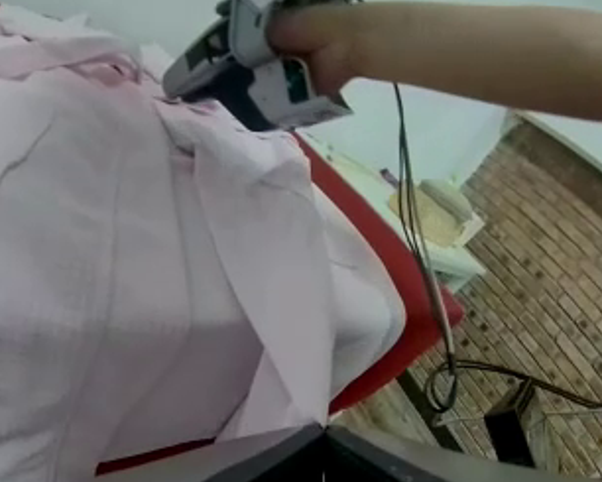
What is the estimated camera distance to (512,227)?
1194 mm

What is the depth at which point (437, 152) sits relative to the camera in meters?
1.305

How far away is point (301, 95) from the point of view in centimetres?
22.8

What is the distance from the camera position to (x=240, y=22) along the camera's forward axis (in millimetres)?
206

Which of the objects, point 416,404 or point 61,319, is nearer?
point 61,319

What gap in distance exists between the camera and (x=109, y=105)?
0.251 meters

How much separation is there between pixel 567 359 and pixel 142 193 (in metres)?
1.492

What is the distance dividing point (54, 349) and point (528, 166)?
164.3cm

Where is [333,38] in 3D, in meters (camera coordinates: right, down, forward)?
(0.023, -0.155, 0.208)

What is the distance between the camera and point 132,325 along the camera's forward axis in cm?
11.6

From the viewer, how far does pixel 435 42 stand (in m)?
0.180

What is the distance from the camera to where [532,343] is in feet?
3.352

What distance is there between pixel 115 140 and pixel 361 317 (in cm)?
24.1

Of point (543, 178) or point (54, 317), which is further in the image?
point (543, 178)

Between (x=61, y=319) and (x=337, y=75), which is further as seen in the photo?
(x=337, y=75)

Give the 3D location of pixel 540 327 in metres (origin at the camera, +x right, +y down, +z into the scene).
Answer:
(1.025, 0.343, 1.017)

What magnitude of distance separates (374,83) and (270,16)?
948mm
